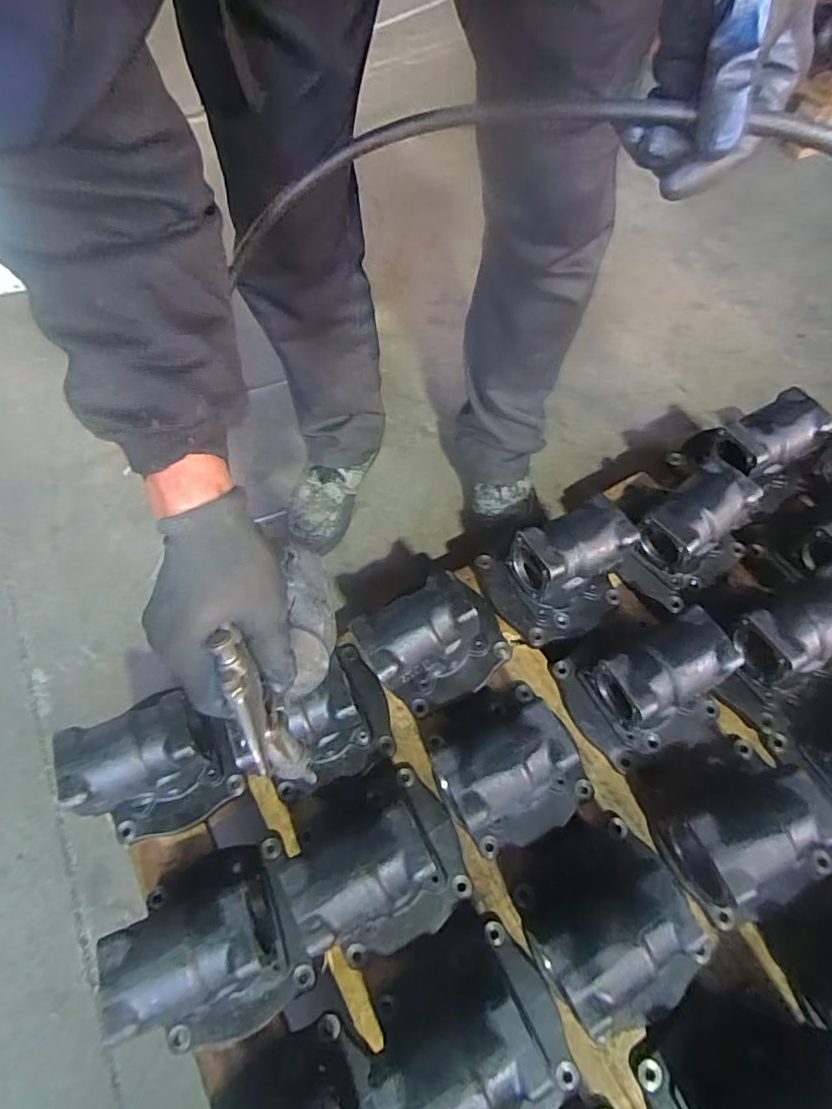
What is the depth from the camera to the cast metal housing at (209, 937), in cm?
49.6
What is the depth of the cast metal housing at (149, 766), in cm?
57.7
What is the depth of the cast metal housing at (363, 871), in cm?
51.9
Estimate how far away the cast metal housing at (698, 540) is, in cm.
66.8
